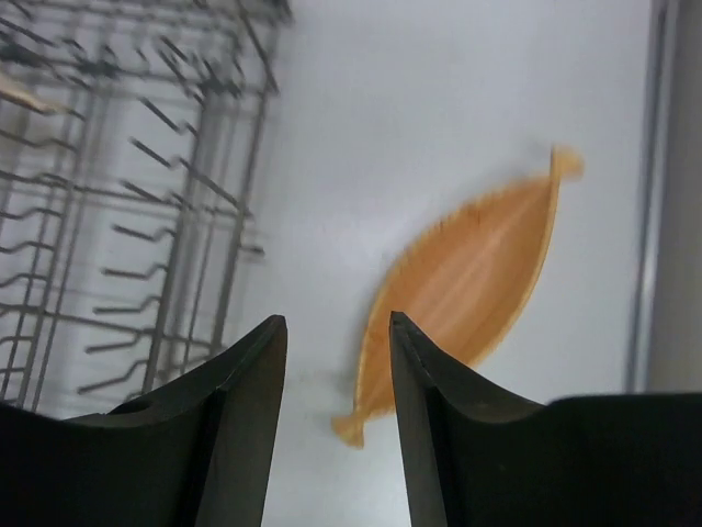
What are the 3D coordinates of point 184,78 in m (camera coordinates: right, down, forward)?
(-0.155, -0.173, 0.397)

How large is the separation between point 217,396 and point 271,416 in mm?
41

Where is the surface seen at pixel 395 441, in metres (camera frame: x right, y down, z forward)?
(0.037, 0.151, 0.373)

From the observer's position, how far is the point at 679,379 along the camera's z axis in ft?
1.206

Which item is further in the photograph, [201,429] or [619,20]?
[619,20]

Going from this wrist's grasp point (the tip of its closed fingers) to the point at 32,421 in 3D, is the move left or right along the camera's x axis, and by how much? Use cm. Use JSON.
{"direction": "left", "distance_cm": 2.2}

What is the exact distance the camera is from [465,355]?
1.142ft

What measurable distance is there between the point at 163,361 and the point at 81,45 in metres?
0.291

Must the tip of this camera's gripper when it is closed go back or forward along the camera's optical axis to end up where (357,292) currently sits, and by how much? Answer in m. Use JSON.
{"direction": "forward", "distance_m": 0.233}

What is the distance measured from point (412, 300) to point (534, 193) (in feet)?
0.427

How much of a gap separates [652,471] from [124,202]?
42.8 centimetres

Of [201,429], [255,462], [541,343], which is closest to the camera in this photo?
[201,429]

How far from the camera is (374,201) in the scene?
387mm

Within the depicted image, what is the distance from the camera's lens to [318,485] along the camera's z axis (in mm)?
370

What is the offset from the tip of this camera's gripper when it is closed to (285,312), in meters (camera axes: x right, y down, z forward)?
(-0.054, 0.021, 0.234)

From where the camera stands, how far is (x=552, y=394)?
1.221ft

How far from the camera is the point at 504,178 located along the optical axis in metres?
0.386

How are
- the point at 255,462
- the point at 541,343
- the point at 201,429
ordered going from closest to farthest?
the point at 201,429
the point at 255,462
the point at 541,343

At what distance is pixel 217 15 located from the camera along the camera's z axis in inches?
15.74

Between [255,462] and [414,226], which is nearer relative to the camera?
[255,462]

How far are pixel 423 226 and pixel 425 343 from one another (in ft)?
0.930

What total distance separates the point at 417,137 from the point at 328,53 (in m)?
0.114

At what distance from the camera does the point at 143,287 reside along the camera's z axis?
38.2 centimetres

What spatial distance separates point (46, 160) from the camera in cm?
38.3

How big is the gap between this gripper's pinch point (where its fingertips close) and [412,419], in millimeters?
72

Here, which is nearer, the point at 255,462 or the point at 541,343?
the point at 255,462

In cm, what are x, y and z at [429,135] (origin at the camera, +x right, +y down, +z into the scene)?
(6.9, -11.8, 39.0)
